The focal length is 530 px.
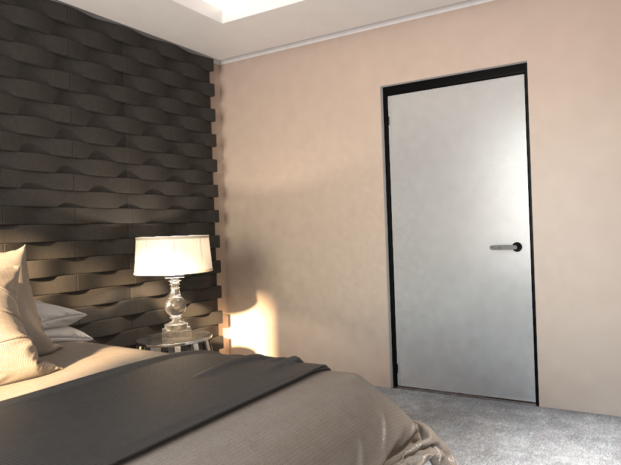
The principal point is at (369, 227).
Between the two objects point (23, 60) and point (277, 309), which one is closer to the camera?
point (23, 60)

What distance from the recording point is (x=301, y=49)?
4004mm

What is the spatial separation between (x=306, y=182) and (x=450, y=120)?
46.5 inches

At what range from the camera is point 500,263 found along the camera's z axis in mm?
3372

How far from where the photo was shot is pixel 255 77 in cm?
423

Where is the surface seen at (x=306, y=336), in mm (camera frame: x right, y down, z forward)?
(-474, 830, 4029)

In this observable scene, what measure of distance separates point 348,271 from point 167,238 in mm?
1283

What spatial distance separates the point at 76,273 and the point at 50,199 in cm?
47

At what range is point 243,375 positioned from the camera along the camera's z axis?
5.99ft

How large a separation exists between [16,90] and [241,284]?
6.80 ft

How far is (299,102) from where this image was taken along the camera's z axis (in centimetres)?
403

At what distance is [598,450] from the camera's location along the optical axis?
2.58m

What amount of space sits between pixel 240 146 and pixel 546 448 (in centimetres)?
309

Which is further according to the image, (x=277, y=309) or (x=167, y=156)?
(x=277, y=309)

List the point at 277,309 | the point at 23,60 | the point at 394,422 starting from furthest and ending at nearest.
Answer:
the point at 277,309
the point at 23,60
the point at 394,422

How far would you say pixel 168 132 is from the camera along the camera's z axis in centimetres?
381

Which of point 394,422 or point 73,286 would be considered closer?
point 394,422

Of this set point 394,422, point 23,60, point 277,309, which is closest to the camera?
point 394,422

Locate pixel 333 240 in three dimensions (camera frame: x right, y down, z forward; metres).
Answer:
(-0.26, 0.09, 3.90)

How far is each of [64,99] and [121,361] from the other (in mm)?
1855

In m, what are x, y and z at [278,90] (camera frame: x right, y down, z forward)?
(-0.70, -1.06, 4.12)

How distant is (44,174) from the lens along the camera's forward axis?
3.03 metres

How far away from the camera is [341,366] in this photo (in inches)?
153
